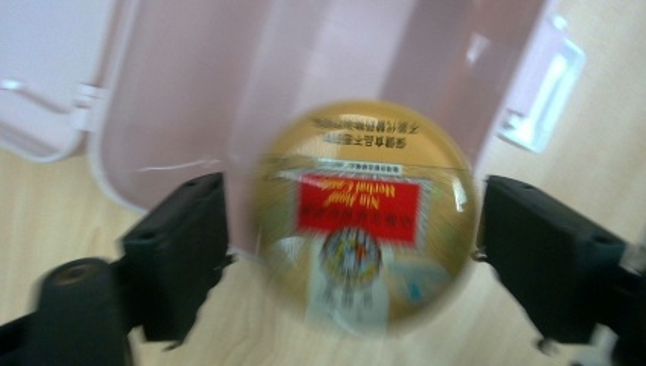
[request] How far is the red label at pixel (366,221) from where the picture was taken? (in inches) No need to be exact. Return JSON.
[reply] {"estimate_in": 4}
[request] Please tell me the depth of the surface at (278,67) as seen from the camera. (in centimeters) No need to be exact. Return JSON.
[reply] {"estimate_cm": 25}
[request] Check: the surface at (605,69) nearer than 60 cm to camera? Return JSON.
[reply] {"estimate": true}
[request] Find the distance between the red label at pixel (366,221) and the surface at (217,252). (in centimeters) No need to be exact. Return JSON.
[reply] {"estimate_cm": 4}
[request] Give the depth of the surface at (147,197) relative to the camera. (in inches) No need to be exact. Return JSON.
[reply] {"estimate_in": 6}
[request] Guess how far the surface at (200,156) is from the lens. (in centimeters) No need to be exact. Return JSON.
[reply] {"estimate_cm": 22}
